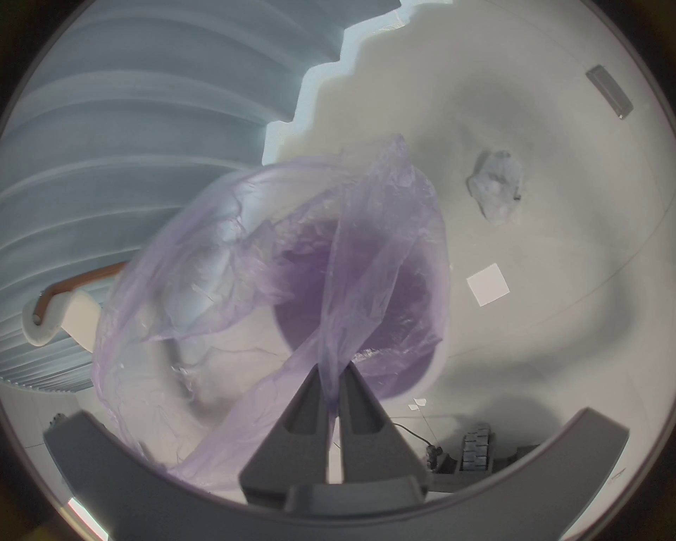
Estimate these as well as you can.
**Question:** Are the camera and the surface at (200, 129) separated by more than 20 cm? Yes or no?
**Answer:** yes

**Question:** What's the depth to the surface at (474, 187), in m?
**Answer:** approximately 0.245 m

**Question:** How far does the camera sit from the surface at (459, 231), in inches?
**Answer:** approximately 11.5 in

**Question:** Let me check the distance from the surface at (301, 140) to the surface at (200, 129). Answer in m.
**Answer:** approximately 0.279 m

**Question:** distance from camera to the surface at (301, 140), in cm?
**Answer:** approximately 44.9 cm

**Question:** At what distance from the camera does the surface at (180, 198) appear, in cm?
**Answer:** approximately 43.6 cm

